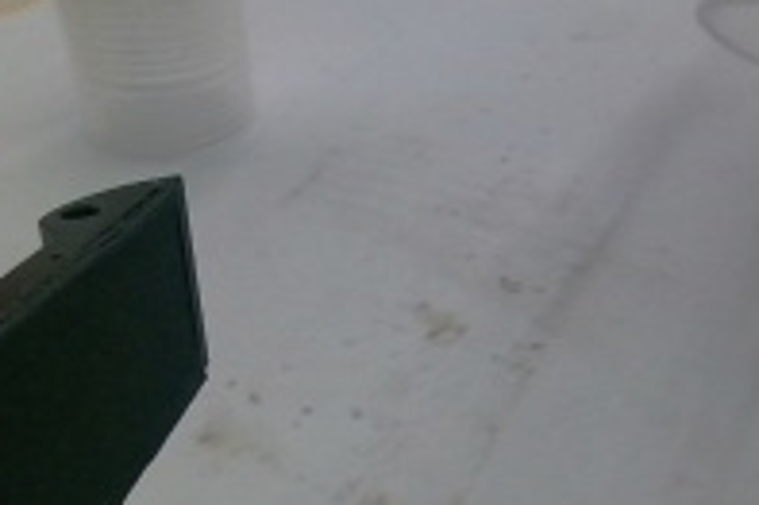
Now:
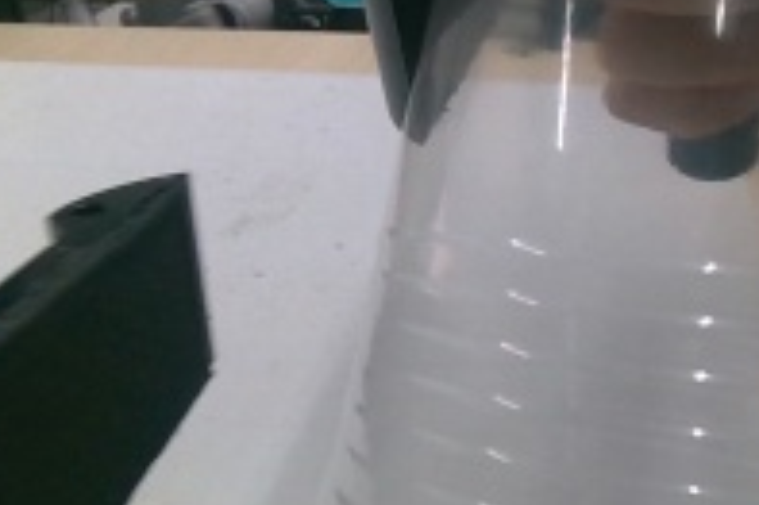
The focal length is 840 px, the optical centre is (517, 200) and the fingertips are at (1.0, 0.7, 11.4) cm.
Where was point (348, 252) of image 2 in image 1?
[656, 63]
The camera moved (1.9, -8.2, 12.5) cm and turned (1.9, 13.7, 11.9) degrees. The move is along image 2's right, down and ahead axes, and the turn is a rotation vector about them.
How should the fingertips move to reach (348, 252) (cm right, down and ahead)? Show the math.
Match in image 1: (656, 63)
Lens distortion: small
With the camera's turn undone = (656, 63) rotated by (-1.9, -13.7, -11.9) degrees = (427, 88)
Disparity in y = 88 − 252 = -164 px
Pixels from centre = 88 − 200 = -112 px
Depth = (focal length × move down − pixels from centre × move ahead) ÷ disparity = (840 × (-8.2) − (-112) × 12.5) ÷ (-164) = (-6888 − (-1400)) ÷ (-164) = -5488 ÷ (-164) = 33.5 cm
Right of the camera = (x − centre x) × depth ÷ focal length = (348 − 517) × 33.5 ÷ 840 = -6.7 cm
Down from the camera = (y − centre y) × depth ÷ focal length = (252 − 200) × 33.5 ÷ 840 = 2.1 cm
From the fingertips = (right, down, depth) − fingertips = (-6.7, 2.1, 33.5) − (1.0, 0.7, 11.4) = (-7.7, 1.4, 22.1) cm
Is that point where the fingertips would close? no
